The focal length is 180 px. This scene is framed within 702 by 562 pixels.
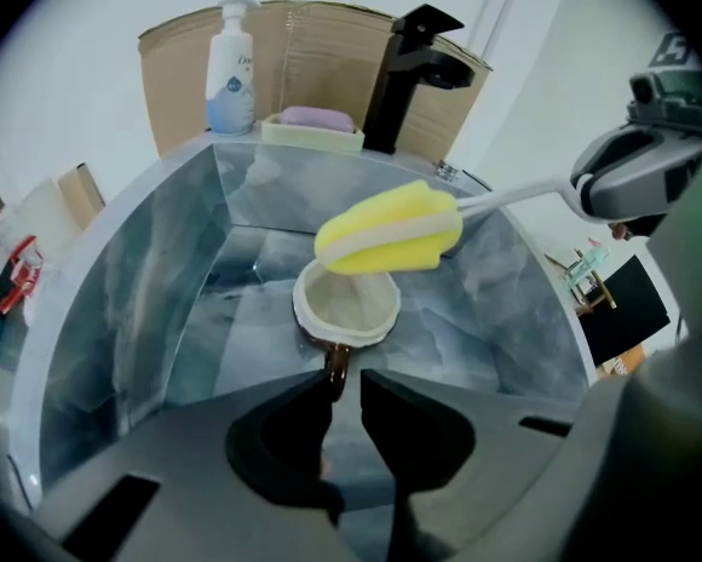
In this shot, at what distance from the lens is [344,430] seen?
0.463 ft

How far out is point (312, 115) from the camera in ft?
0.563

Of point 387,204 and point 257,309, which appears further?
point 257,309

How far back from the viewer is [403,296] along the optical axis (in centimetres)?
25.4

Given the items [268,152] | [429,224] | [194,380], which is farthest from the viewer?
[268,152]

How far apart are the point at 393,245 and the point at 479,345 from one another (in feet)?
0.776

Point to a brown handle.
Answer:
(337,363)

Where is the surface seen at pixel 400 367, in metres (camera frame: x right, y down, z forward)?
(0.055, 0.097, 0.189)

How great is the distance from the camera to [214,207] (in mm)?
195

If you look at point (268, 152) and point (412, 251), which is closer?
point (412, 251)

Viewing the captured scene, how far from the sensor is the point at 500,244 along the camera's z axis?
233 millimetres

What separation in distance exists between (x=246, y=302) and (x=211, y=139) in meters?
0.206

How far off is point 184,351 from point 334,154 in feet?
0.891

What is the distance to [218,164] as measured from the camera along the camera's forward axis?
0.174 m

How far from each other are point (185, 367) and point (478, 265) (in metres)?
0.421

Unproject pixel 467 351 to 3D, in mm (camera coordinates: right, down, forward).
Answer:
(161, 97, 218)

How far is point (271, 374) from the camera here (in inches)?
6.22

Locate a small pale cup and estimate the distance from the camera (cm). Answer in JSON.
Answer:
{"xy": [347, 313], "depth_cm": 16.8}

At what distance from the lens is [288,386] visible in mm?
74
